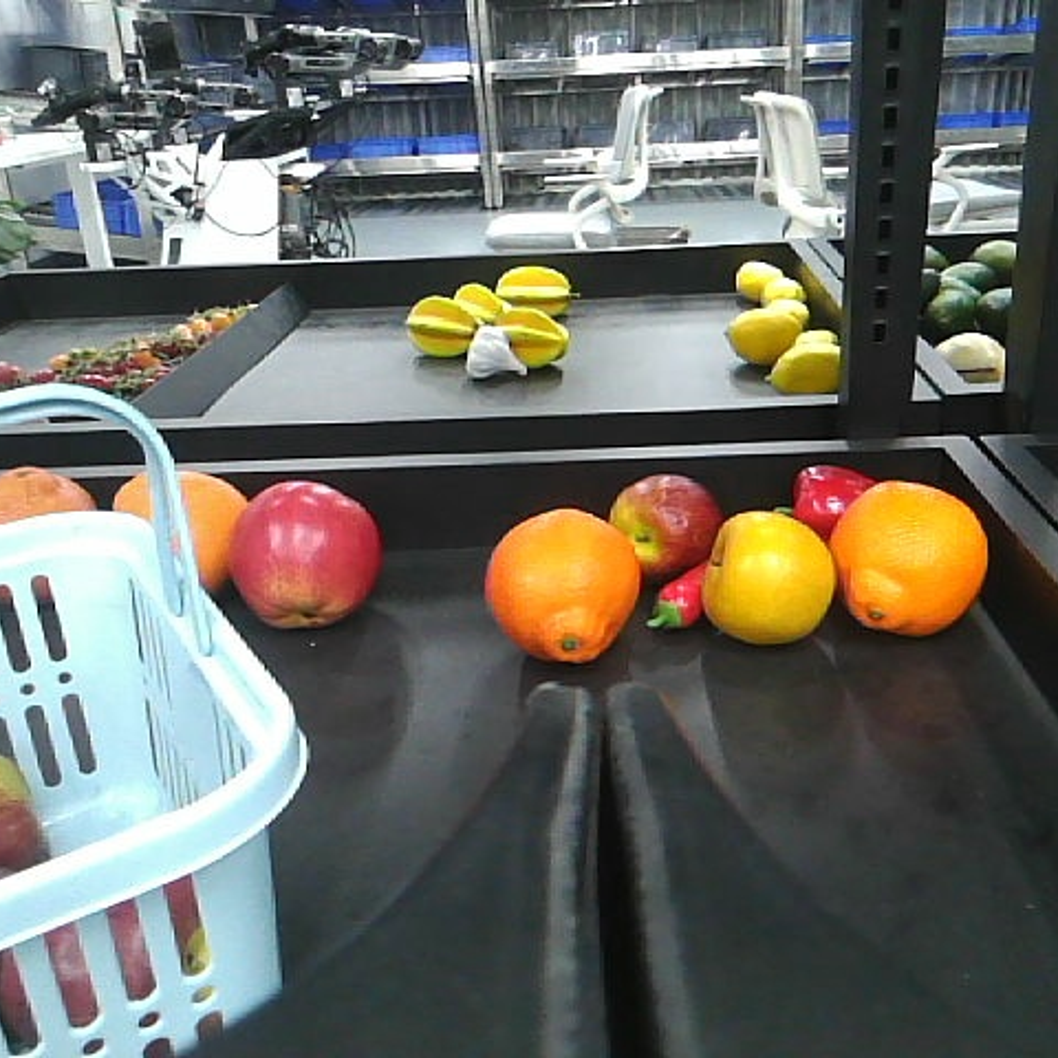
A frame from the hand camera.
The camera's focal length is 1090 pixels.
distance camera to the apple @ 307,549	69.8 cm
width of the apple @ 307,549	9.5 cm
